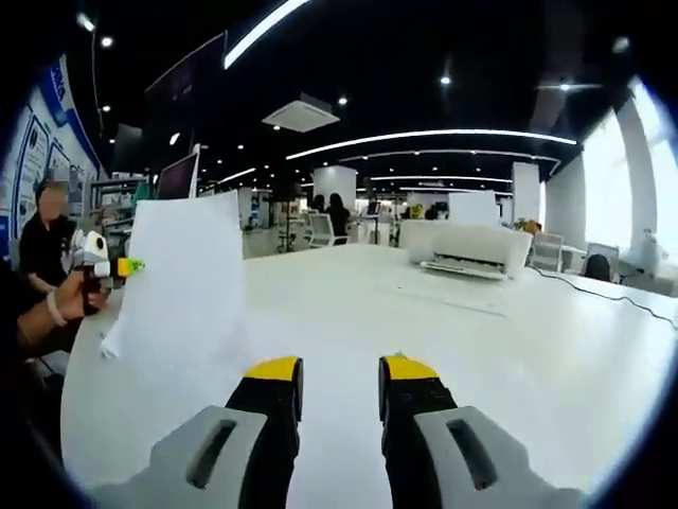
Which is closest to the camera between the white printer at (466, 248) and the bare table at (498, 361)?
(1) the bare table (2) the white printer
(1) the bare table

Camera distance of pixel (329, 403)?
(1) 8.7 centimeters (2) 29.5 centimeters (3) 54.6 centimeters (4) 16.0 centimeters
(4) 16.0 centimeters

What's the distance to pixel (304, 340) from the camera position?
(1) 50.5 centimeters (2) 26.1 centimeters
(2) 26.1 centimeters

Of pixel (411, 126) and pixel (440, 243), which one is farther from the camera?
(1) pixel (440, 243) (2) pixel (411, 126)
(2) pixel (411, 126)

